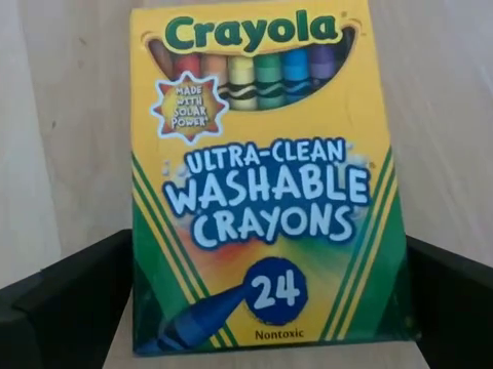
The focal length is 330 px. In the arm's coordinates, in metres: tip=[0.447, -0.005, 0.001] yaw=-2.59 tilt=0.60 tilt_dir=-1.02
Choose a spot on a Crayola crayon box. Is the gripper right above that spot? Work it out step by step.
Crayola crayon box: at (269, 236)
Where the gripper would land: (258, 245)
Error right in the image ~ 0.001 m
Error up in the image ~ 0.000 m
Image right, in the arm's axes = (cos(yaw), sin(yaw)) = (cos(-2.59), sin(-2.59)) = (-0.852, -0.524)
Image up, in the arm's axes = (-sin(yaw), cos(yaw)) = (0.524, -0.852)
Move = error right * image right + error up * image up = 0.001 * (-0.852, -0.524) + 0.000 * (0.524, -0.852) = (-0.001, -0.001) m
New position = tip + move = (0.447, -0.005) + (-0.001, -0.001) = (0.446, -0.006) m
Length of the move = sqrt((-0.001)**2 + (-0.001)**2) = 0.001 m
Lined up (within 0.02 m)? 0.001 < 0.02, so yes
